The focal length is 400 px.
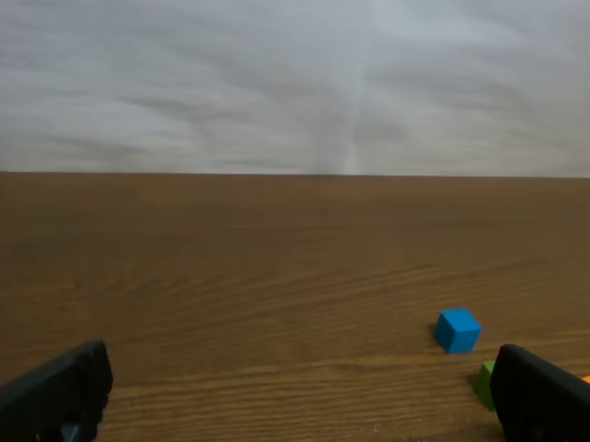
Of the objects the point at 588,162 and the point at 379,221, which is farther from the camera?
the point at 588,162

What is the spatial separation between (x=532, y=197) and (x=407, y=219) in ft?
0.959

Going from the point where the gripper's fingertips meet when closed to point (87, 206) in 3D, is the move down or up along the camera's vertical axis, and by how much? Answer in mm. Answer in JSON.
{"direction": "up", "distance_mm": 54}

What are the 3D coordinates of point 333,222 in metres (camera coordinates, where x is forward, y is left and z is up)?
(0.536, -0.053, -0.002)

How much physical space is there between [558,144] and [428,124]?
29.0 centimetres

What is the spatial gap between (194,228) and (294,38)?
11.91 inches

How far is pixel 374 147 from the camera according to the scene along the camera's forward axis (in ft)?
2.211

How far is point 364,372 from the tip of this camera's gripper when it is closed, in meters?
0.246

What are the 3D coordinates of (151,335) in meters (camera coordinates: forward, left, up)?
(0.330, 0.118, -0.095)

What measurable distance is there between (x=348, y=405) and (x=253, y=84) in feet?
1.493

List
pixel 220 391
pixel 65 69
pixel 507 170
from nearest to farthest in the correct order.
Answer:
1. pixel 220 391
2. pixel 65 69
3. pixel 507 170

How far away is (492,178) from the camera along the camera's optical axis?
75.7cm

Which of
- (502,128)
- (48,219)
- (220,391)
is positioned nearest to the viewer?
(220,391)

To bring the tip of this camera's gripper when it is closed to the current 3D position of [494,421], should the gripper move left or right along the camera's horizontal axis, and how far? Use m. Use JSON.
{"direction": "right", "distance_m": 0.147}

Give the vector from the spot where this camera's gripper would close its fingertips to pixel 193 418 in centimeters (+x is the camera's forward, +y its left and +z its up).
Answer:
(17.4, 6.9, -9.8)

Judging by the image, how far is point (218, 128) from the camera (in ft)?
1.986

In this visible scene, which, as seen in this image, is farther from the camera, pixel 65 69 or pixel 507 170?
pixel 507 170

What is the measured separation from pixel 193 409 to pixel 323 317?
143 mm

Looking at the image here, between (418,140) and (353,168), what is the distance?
0.122 meters

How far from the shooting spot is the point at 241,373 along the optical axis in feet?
1.005

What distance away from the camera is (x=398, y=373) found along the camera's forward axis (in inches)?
12.69

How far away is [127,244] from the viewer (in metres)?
0.443

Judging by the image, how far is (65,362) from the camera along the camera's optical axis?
0.083 m

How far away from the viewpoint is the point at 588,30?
2.102ft

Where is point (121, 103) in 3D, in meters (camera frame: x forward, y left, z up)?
(0.559, 0.244, 0.165)

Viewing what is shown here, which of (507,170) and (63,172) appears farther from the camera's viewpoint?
(507,170)

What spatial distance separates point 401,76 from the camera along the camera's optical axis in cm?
62.0
